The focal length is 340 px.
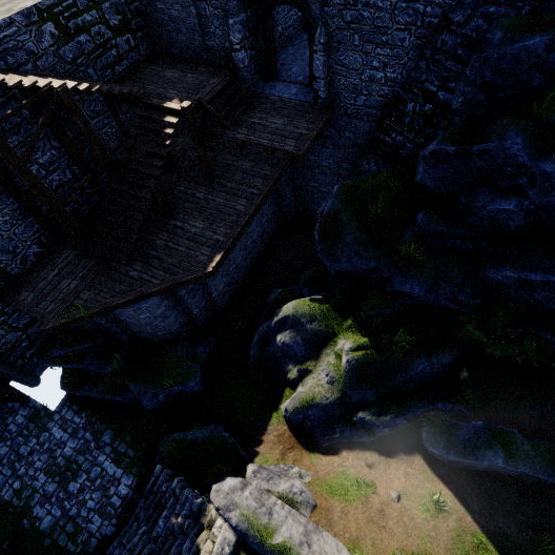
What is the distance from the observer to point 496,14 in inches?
309

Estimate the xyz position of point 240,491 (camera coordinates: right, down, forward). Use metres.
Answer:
(-0.92, 5.40, 8.73)

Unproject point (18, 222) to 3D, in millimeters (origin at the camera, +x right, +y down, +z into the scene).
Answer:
(-8531, -1859, 11669)

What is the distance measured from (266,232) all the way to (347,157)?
17.6 feet

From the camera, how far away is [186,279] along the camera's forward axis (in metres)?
11.6

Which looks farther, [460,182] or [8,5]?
[8,5]

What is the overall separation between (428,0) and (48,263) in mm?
14558

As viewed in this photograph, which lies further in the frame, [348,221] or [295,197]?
[295,197]

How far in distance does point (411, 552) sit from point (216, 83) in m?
15.4

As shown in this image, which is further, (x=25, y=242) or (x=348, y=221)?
(x=25, y=242)

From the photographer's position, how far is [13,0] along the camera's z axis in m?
10.3

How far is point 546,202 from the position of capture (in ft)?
24.6

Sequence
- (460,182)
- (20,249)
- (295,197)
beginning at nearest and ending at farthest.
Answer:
1. (460,182)
2. (20,249)
3. (295,197)

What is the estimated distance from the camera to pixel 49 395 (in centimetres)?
1395

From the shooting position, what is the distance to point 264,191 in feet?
44.2

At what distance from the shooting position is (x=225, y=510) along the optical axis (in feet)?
28.6

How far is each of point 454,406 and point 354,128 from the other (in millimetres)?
10229

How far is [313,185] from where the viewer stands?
15972 mm

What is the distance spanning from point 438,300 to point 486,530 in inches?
241

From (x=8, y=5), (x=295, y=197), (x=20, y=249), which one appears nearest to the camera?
(x=8, y=5)

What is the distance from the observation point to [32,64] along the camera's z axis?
10.4 m

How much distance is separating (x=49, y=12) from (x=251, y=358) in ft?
42.4

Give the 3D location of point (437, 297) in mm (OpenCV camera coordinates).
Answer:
(4788, 590, 9743)
